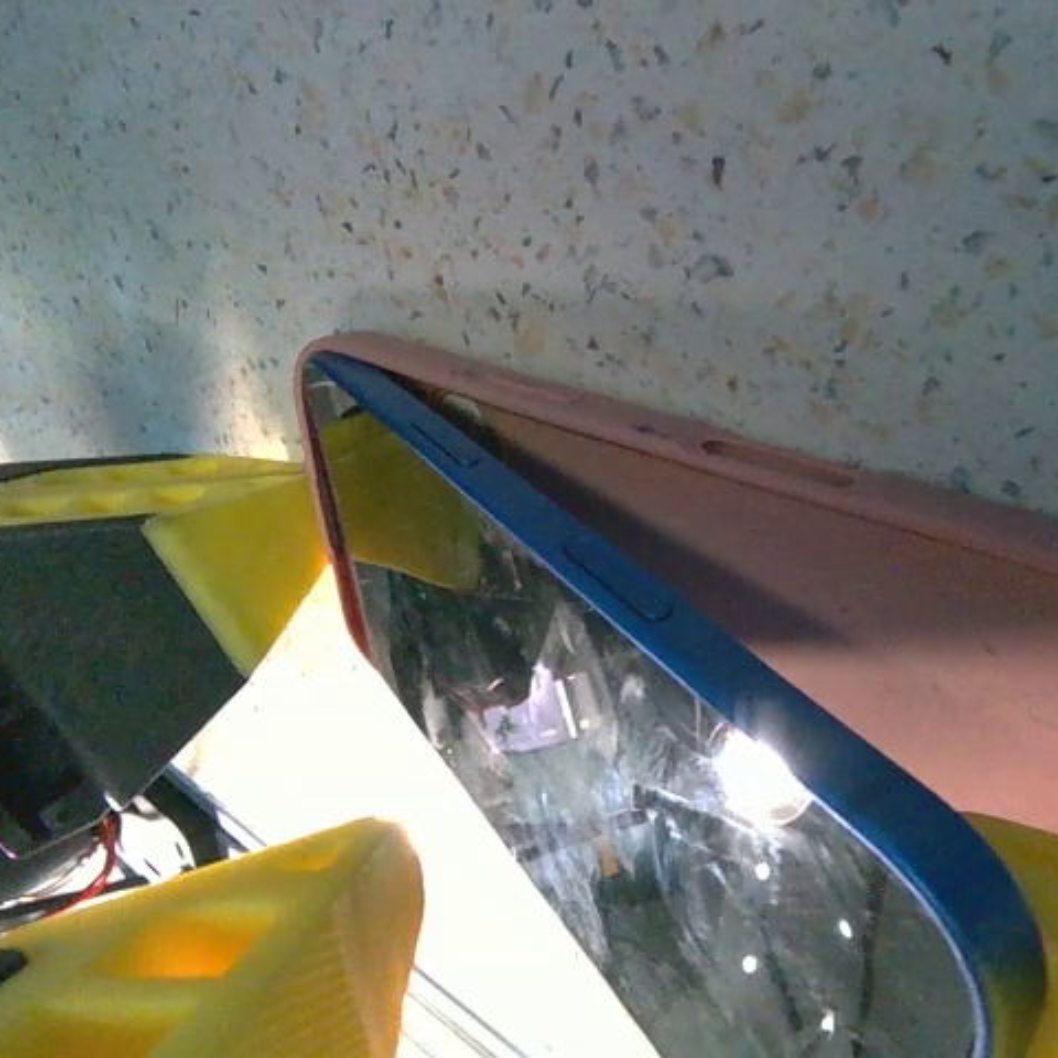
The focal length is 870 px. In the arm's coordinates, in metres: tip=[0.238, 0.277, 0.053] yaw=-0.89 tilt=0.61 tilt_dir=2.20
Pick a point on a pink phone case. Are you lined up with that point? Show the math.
Pink phone case: pixel (1015, 651)
Going straight down, the gripper lands at: (699, 826)
Gap right in the image ≈ 0.024 m
Gap up in the image ≈ 0.014 m
Image right, in the arm's axes = (cos(yaw), sin(yaw)) = (cos(-0.89), sin(-0.89)) = (0.629, -0.777)
Image up, in the arm's axes = (-sin(yaw), cos(yaw)) = (0.777, 0.629)
Move = gap right × image right + gap up × image up = 0.024 × (0.629, -0.777) + 0.014 × (0.777, 0.629) = (0.026, -0.010) m
Target = tip + move = (0.238, 0.277) + (0.026, -0.010) = (0.264, 0.267) m
Length of the move = √(0.026² + (-0.010)²) = 0.028 m
Lined up (within 0.02 m)? 0.028 ≥ 0.02, so no
